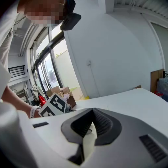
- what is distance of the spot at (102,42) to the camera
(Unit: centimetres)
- Around 73.4 centimetres.
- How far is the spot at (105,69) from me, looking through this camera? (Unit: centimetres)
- 86.6 centimetres from the camera.
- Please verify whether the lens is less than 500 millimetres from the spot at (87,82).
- Nope
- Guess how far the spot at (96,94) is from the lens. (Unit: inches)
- 42.6 inches, roughly.
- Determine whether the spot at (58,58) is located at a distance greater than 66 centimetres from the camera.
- Yep
